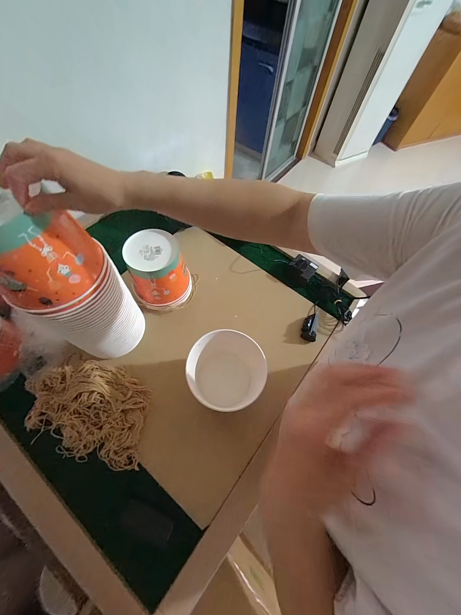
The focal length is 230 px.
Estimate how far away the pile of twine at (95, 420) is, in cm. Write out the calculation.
Edges: (27, 415), (146, 415)
Physical span ~ 26.6 cm
Apparent span = 146 - 27 = 119 px
Depth = focal length * physical span / apparent span = 230 * 26.6 / 119 = 51.4 cm
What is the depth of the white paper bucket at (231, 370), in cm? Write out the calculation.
Edges: (226, 329), (226, 412)
Physical span ~ 19.6 cm
Apparent span = 412 - 329 = 83 px
Depth = focal length * physical span / apparent span = 230 * 19.6 / 83 = 54.3 cm
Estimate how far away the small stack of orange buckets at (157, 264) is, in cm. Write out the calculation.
Edges: (144, 229), (171, 309)
Physical span ~ 22.3 cm
Apparent span = sqrt((171 - 144)**2 + (309 - 229)**2) = 84 px
Depth = focal length * physical span / apparent span = 230 * 22.3 / 84 = 61.1 cm
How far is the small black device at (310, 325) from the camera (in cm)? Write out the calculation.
Edges: (314, 312), (310, 342)
Physical span ~ 8.4 cm
Apparent span = sqrt((314 - 310)**2 + (342 - 312)**2) = 30 px
Depth = focal length * physical span / apparent span = 230 * 8.4 / 30 = 64.4 cm
